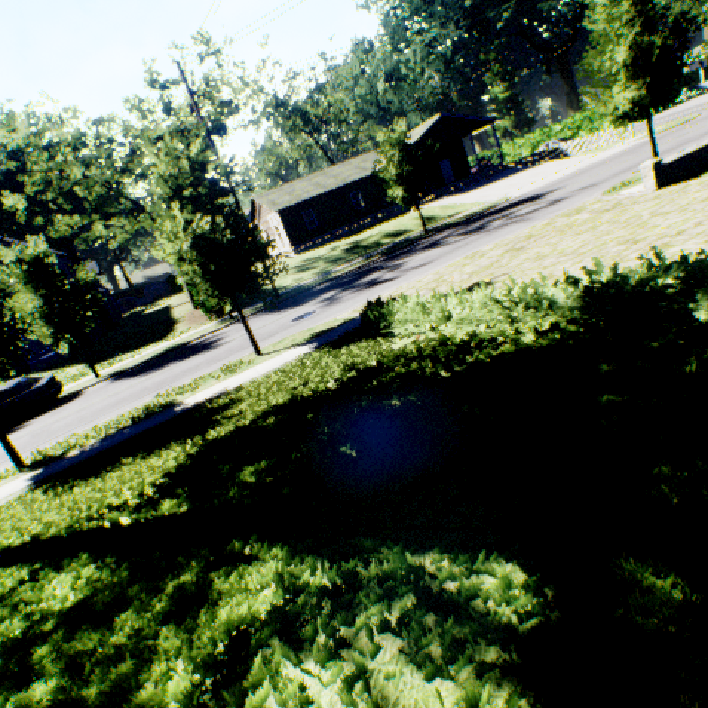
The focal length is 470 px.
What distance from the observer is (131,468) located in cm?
827

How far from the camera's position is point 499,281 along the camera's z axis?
11.7 meters

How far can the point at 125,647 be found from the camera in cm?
298

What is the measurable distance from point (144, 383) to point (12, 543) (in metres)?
11.4

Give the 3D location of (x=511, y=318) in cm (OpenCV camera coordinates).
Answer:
(218, -50, 671)

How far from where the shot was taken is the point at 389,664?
221cm

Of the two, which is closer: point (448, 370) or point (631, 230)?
point (448, 370)

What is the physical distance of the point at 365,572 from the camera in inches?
113

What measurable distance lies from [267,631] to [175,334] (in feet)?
89.7

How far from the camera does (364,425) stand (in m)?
5.19

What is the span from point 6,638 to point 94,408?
47.5ft

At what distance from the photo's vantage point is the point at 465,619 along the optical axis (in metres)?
2.19

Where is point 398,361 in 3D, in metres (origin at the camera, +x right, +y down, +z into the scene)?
(0.67, 0.11, 7.32)

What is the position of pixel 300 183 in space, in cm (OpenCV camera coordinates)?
(-527, -1657, 4580)

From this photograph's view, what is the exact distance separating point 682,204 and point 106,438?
15.3 meters

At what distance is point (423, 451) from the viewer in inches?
154

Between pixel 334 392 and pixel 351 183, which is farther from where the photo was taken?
pixel 351 183

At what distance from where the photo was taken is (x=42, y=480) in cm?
1081

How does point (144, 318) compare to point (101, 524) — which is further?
point (144, 318)

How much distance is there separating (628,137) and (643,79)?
22.1m

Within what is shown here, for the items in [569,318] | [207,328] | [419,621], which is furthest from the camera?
[207,328]

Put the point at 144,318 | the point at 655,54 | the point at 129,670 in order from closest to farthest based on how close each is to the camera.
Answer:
the point at 129,670, the point at 655,54, the point at 144,318

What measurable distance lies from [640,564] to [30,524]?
342 inches
